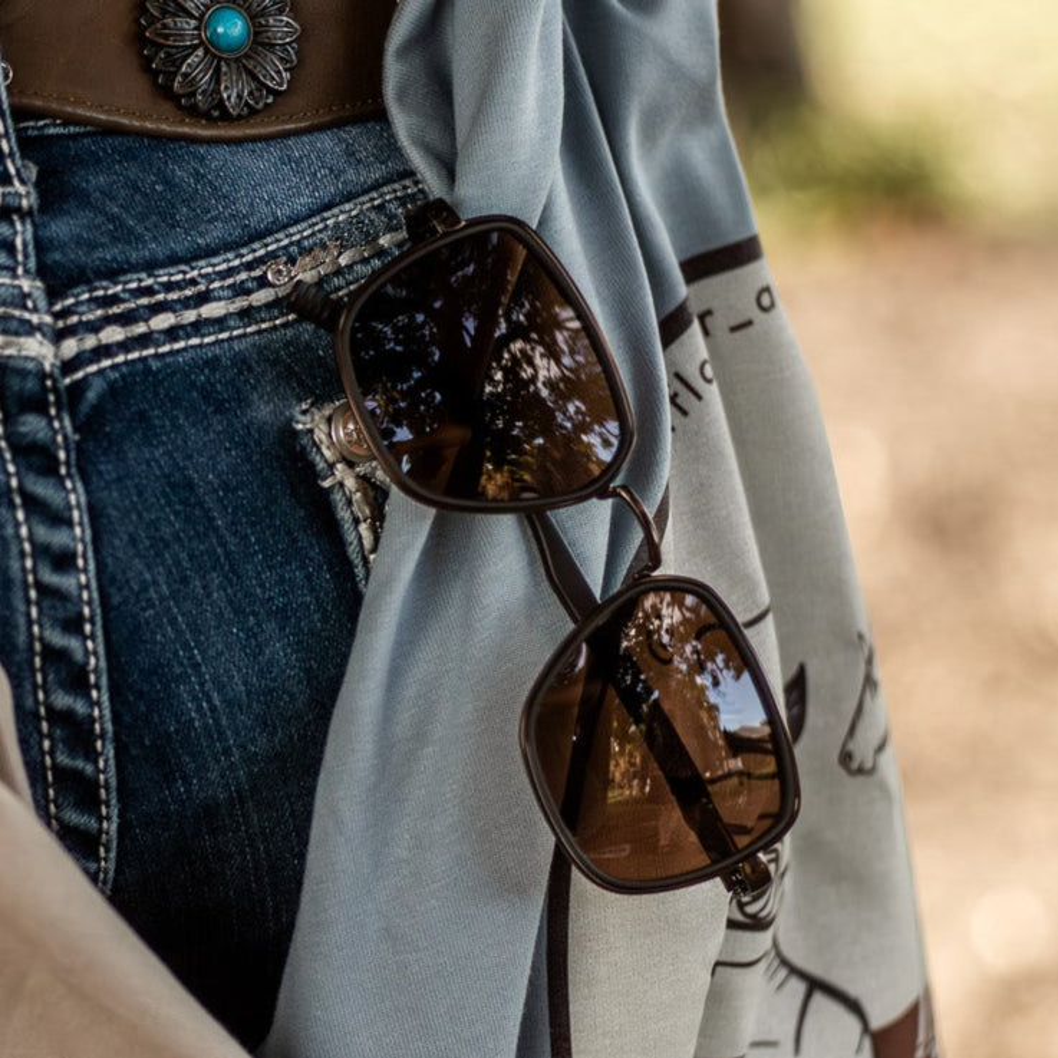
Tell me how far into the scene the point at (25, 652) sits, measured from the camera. 12.6 in
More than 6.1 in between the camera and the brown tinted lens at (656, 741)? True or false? true
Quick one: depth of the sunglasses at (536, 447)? 13.6 in
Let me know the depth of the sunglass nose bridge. 14.0 in
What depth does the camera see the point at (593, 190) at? 14.8 in
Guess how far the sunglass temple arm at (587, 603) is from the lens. 13.8 in
